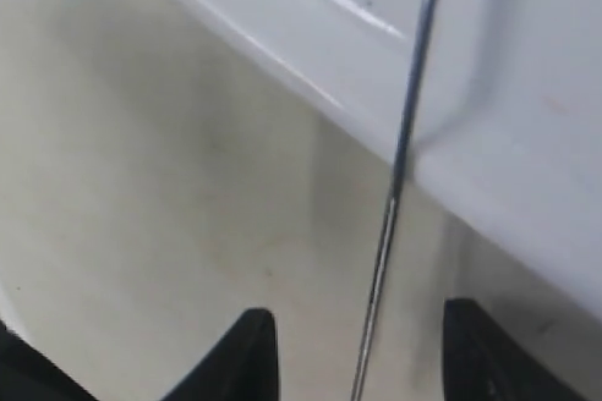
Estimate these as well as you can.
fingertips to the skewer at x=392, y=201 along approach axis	0.017 m.
